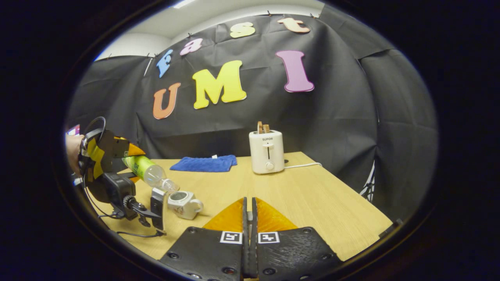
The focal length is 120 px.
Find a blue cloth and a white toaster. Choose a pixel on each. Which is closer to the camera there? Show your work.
Blue cloth: pixel (190, 164), depth ≈ 59.2 cm
White toaster: pixel (266, 143), depth ≈ 42.7 cm
Comparison: 42.7 < 59.2
Answer: white toaster
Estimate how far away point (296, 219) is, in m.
0.193
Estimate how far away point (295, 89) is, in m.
0.540
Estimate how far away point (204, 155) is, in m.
0.752
